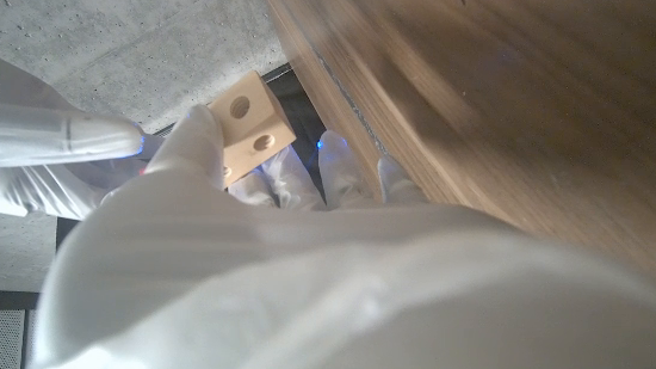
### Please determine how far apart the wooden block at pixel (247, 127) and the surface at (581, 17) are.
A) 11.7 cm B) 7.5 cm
A

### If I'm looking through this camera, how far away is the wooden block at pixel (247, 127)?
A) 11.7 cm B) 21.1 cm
A

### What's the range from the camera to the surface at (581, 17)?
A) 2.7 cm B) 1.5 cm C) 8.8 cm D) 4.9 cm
C

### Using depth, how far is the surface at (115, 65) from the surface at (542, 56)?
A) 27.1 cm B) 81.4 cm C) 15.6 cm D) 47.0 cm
B

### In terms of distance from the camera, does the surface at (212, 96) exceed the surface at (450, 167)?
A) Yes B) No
A

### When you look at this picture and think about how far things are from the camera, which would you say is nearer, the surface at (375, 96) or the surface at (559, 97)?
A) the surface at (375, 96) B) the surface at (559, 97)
B

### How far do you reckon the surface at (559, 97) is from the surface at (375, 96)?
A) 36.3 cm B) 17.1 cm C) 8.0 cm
B

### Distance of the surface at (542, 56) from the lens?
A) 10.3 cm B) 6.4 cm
A

